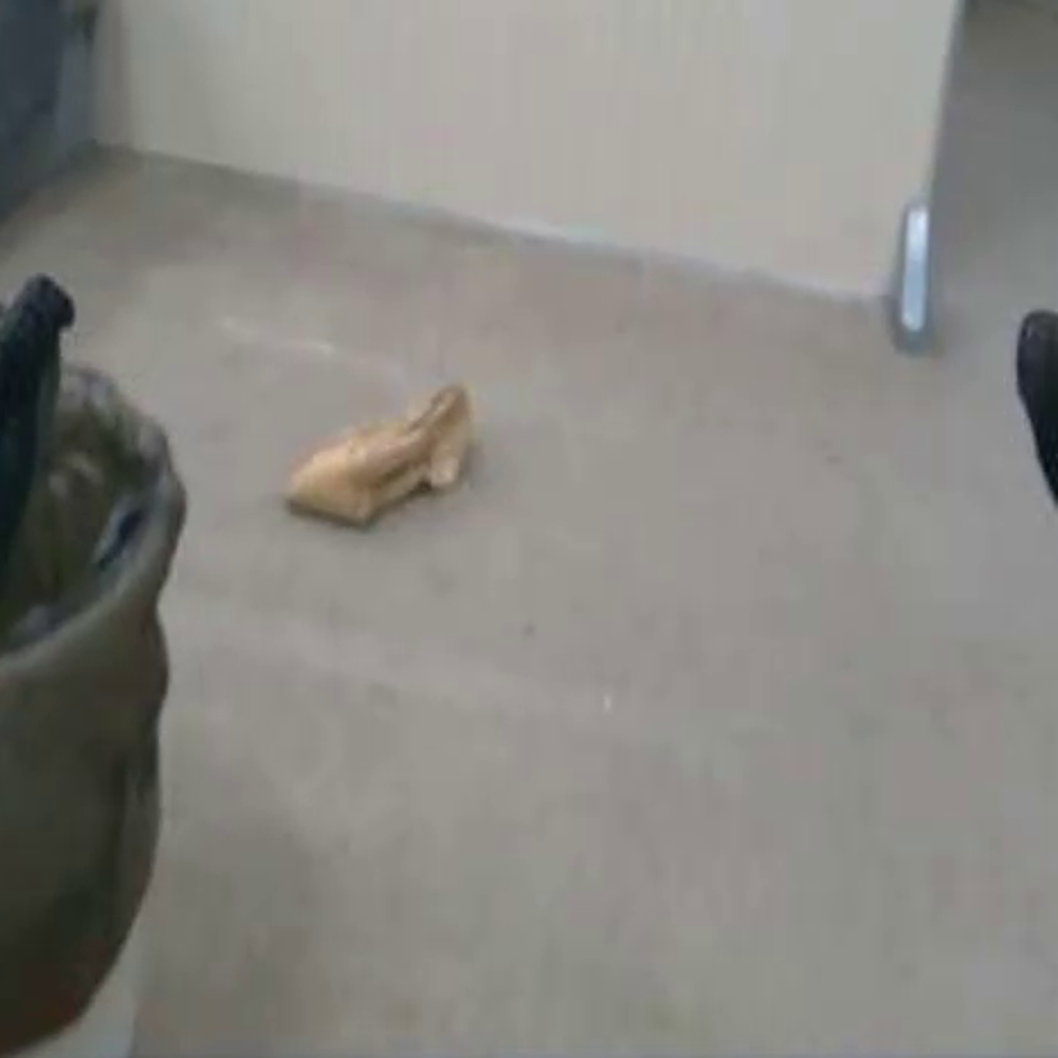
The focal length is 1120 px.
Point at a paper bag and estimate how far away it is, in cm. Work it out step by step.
Location: (384, 462)
Edge pixels: (292, 512), (473, 425)
Size in the image = sqrt((473 - 292)^2 + (512 - 425)^2) = 201 px
Real size: about 19.4 cm
Distance = focal length * real size / size in the image = 1120 * 19.4 / 201 = 108.1 cm
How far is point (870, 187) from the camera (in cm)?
153.4
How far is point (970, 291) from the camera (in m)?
1.63
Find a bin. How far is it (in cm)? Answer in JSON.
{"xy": [71, 818], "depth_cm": 45.8}
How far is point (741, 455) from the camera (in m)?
1.19
